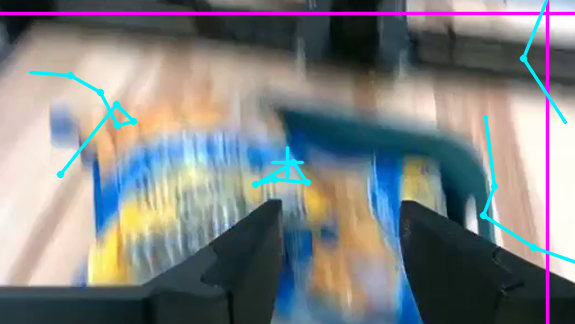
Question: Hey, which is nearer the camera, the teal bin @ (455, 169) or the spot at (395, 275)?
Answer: The spot at (395, 275).

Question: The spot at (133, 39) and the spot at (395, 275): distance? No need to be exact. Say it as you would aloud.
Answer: Thirty-nine centimetres.

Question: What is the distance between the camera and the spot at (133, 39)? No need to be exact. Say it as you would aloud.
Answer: Forty-two centimetres.

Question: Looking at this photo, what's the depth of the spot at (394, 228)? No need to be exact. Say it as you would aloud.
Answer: Twenty centimetres.

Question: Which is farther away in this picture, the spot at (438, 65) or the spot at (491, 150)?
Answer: The spot at (438, 65).

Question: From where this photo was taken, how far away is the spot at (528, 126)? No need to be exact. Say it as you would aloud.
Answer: Thirty-five centimetres.

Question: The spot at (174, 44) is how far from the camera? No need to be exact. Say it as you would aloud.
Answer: Forty-two centimetres.

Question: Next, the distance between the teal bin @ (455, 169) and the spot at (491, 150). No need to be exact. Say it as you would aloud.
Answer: Twelve centimetres.

